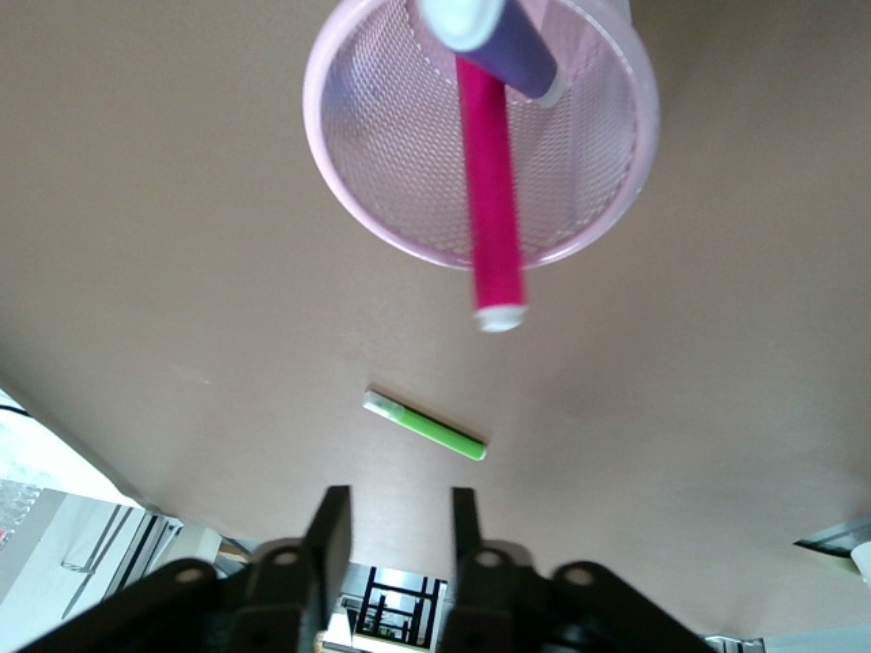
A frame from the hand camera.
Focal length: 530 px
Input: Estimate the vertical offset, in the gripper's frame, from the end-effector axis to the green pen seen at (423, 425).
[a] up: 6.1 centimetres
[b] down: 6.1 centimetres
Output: b
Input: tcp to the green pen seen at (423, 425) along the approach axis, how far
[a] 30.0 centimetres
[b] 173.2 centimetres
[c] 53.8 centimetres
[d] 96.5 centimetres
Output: a
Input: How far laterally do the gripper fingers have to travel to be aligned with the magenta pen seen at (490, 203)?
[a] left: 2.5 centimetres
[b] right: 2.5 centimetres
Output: b
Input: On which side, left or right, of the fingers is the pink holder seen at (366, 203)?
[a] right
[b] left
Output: b
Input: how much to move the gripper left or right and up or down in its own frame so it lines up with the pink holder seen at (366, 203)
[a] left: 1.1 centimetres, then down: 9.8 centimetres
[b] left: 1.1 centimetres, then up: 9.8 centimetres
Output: b
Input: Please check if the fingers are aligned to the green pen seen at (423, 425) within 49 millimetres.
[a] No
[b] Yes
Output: a
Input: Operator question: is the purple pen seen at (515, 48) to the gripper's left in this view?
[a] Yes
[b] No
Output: b
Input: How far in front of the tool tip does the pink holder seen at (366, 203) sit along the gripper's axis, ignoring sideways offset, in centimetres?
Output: 0.8 centimetres
